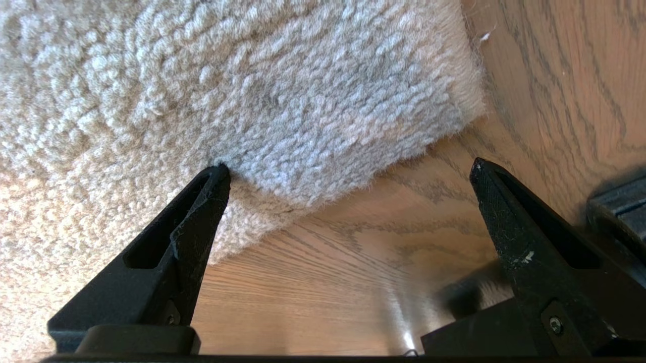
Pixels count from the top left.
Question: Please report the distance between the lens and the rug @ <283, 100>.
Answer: 0.103 metres

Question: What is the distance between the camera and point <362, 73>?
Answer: 0.099 metres

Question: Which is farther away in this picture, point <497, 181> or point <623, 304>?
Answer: point <497, 181>

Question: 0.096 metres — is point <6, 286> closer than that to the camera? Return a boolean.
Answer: false

